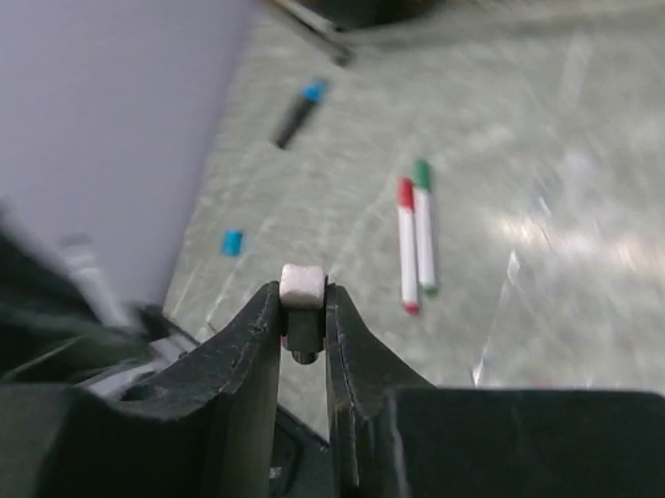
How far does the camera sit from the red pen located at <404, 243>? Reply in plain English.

18.4 inches or so.

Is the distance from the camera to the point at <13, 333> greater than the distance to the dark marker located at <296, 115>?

no

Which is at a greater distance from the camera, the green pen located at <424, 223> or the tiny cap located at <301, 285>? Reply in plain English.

the green pen

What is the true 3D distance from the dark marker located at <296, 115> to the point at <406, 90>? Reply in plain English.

~5.9 inches

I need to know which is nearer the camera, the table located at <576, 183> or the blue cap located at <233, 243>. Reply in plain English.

The table is in front.

